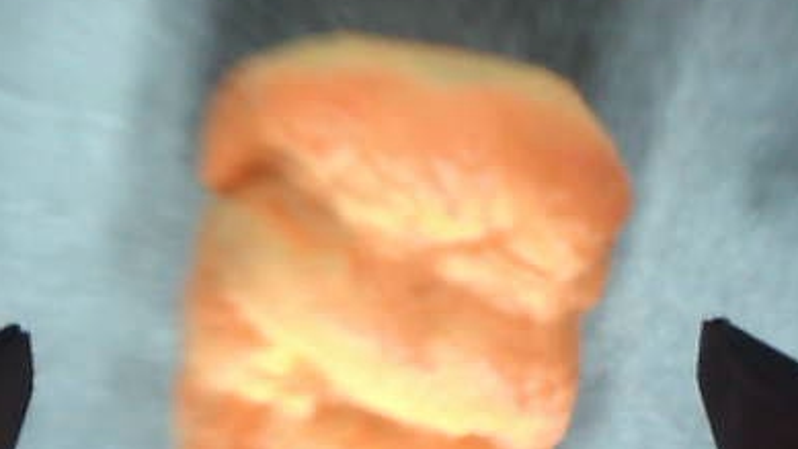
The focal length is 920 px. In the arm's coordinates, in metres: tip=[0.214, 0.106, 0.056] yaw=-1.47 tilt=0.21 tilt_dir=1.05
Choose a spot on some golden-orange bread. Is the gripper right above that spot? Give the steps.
Golden-orange bread: pixel (390, 320)
Going straight down, the gripper lands at: (372, 352)
Offset right in the image ≈ 0.001 m
Offset up in the image ≈ 0.005 m
Image right, in the arm's axes = (cos(yaw), sin(yaw)) = (cos(-1.47), sin(-1.47)) = (0.101, -0.995)
Image up, in the arm's axes = (-sin(yaw), cos(yaw)) = (0.995, 0.101)
Move = offset right * image right + offset up * image up = 0.001 * (0.101, -0.995) + 0.005 * (0.995, 0.101) = (0.005, 0.000) m
New position = tip + move = (0.214, 0.106) + (0.005, 0.000) = (0.219, 0.106) m
Length of the move = sqrt(0.005^2 + 0.000^2) = 0.005 m
Lined up (within 0.02 m)? 0.005 < 0.02, so yes
